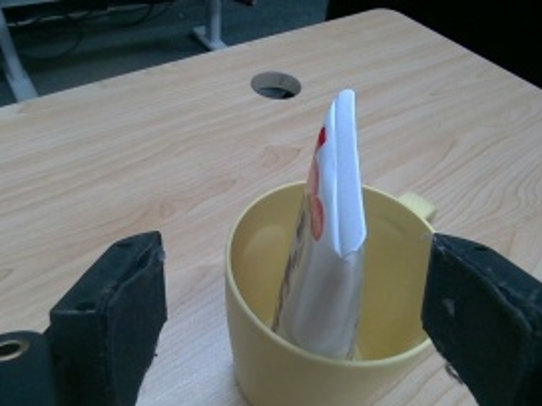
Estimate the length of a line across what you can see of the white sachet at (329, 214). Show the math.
Physical size ≈ 8.2 cm
Endpoints: (311, 354), (346, 89)
Size in pixels = √((346 − 311)² + (354 − 89)²) = 267 px
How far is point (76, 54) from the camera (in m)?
1.595
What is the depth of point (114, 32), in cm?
172.5
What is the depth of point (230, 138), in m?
0.362
